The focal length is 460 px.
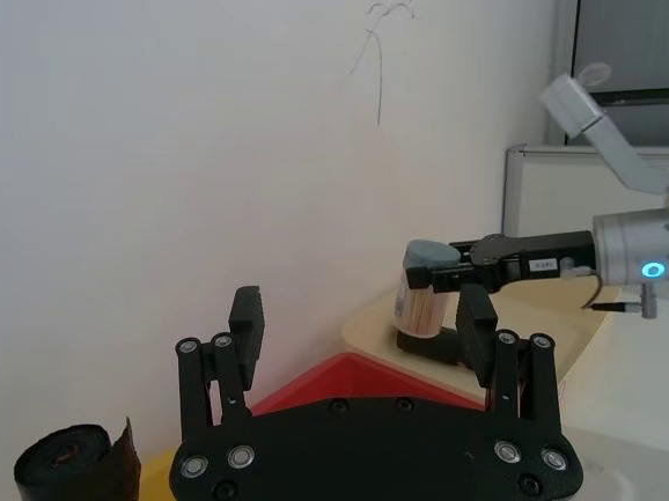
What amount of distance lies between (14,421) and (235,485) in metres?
0.29

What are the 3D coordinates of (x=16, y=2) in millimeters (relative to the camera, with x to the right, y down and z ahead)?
(-187, -146, 274)

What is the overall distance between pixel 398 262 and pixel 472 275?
0.30m

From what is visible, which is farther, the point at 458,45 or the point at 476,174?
the point at 476,174

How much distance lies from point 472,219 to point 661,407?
17.35 inches

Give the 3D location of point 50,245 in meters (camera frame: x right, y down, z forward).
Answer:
(-0.192, -0.003, 0.310)

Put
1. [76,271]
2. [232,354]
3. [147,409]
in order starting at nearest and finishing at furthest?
[232,354]
[76,271]
[147,409]

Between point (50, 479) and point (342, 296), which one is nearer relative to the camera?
point (50, 479)

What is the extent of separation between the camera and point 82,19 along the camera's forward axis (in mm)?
302

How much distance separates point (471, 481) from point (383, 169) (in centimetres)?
52.6

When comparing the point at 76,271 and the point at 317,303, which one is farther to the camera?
the point at 317,303

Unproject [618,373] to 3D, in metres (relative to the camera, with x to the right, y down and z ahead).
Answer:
(0.362, 0.156, 0.565)

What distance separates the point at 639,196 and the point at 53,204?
88.6cm

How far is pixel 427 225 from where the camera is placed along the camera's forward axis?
0.72 m

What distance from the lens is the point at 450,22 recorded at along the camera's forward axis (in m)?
0.67

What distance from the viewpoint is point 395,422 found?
11.4 cm

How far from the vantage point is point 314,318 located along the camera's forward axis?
55.0cm

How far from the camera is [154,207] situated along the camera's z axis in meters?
0.36

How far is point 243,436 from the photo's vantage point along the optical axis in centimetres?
11.2

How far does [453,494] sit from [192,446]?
6.2 cm

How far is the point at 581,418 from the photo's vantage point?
0.48 meters

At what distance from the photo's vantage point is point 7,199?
0.944 ft

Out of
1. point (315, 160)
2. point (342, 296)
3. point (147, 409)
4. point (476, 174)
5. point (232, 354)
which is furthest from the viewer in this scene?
point (476, 174)
